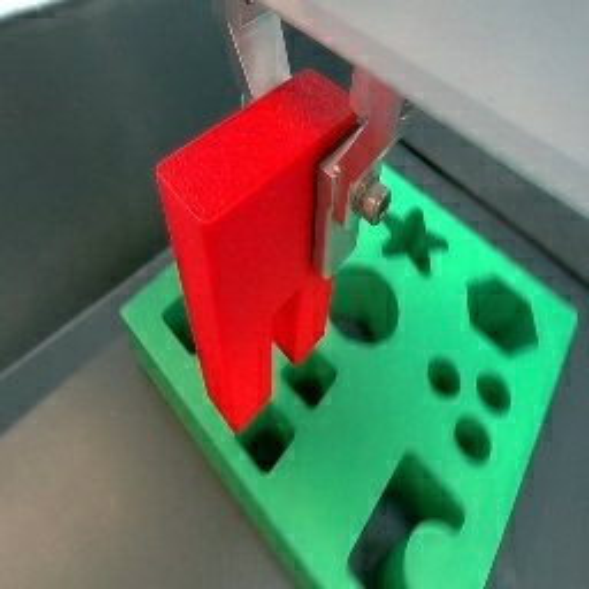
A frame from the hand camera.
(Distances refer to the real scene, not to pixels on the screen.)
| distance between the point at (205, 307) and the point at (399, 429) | 14.0 centimetres |
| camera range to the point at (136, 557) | 21.0 centimetres |
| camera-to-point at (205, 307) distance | 11.9 centimetres |
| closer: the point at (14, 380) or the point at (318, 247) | The point at (318, 247) |
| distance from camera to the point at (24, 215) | 23.4 centimetres |
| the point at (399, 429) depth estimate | 20.9 centimetres |
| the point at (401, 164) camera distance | 40.7 centimetres |
